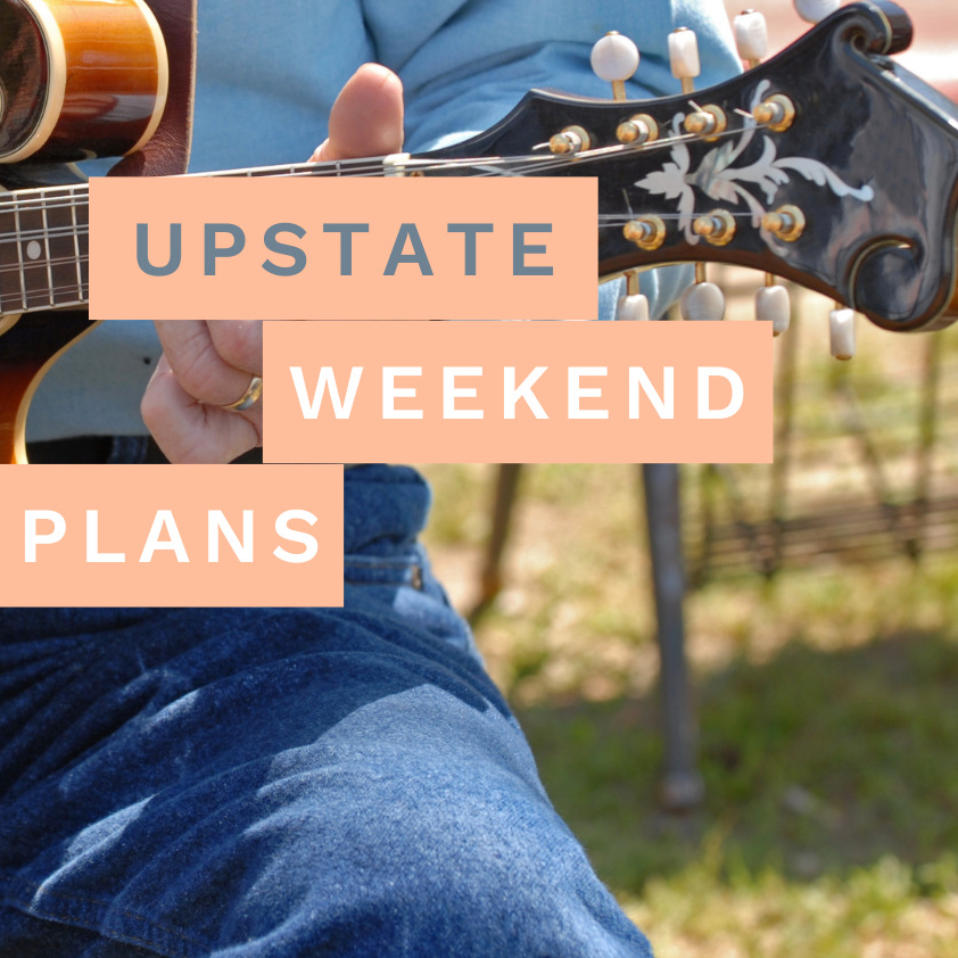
1. Estimate the camera's range to the metal chair leg located at (671, 639).
1.24 meters
